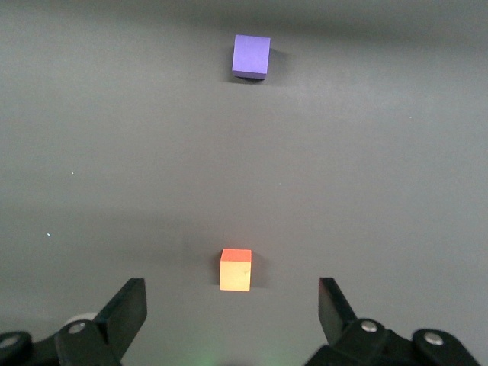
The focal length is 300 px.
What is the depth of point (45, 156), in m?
0.608
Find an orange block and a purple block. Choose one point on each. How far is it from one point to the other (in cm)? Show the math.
Orange block: at (235, 269), depth ≈ 57.9 cm
Purple block: at (252, 56), depth ≈ 51.5 cm
Offset across the image ≈ 39.2 cm
Depth offset = 57.9 - 51.5 = 6.4 cm
Total distance = √(offset across the image² + depth offset²) = √(39.2² + 6.4²) = 39.7 cm
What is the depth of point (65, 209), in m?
0.627
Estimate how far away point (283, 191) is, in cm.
61.0
